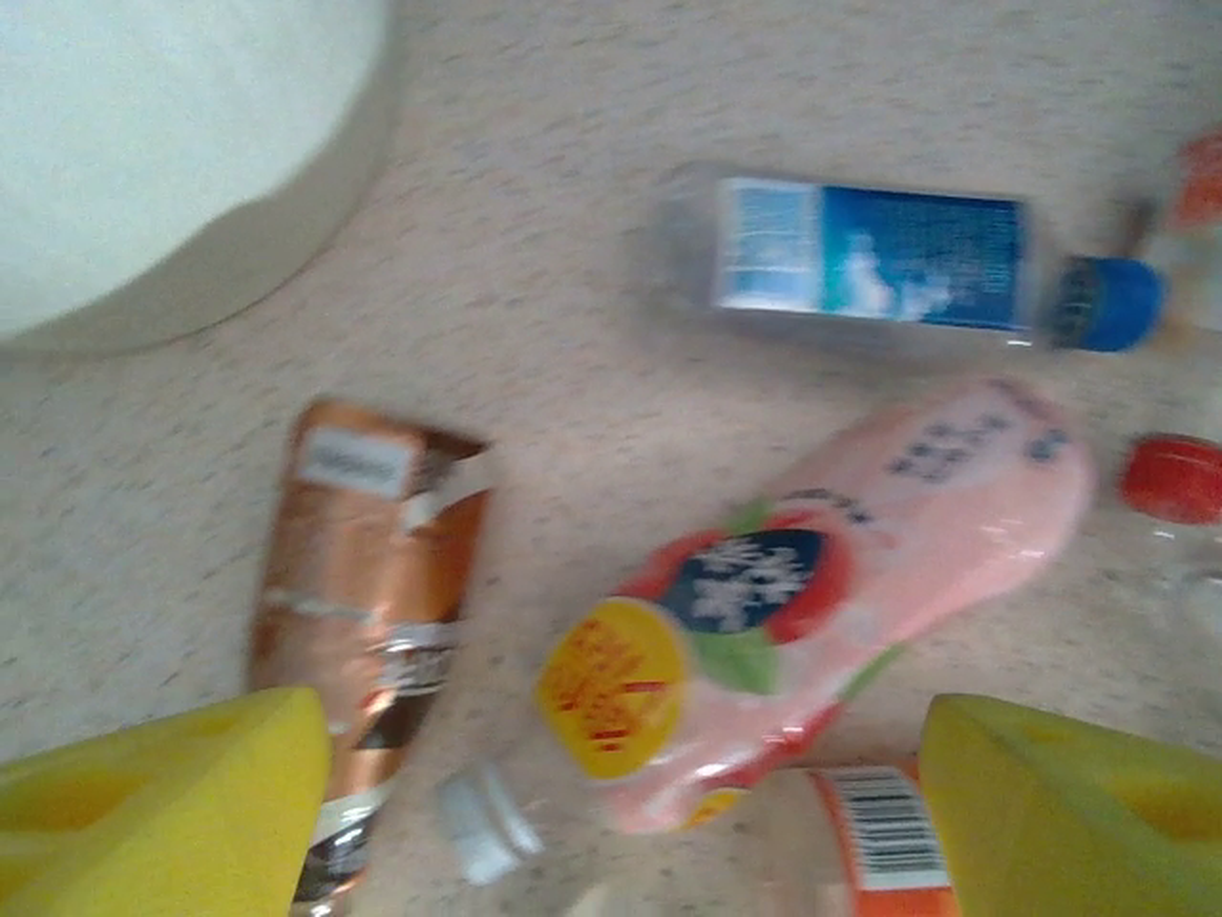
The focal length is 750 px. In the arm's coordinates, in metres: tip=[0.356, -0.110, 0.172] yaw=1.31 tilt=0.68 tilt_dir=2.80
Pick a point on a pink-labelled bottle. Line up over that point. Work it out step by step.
Pink-labelled bottle: at (701, 677)
Spot straight below the gripper: (595, 672)
Gap right in the image ≈ 0.026 m
Gap up in the image ≈ 0.000 m
Image right, in the arm's axes = (cos(yaw), sin(yaw)) = (cos(1.31), sin(1.31)) = (0.258, 0.966)
Image up, in the arm's axes = (-sin(yaw), cos(yaw)) = (-0.966, 0.258)
Move = gap right × image right + gap up × image up = 0.026 × (0.258, 0.966) + 0.000 × (-0.966, 0.258) = (0.007, 0.025) m
Goal = tip + move = (0.356, -0.110) + (0.007, 0.025) = (0.363, -0.085) m
Distance to move = √(0.007² + 0.025²) = 0.026 m
Lined up to begin with (within 0.02 m)? 0.026 ≥ 0.02, so no
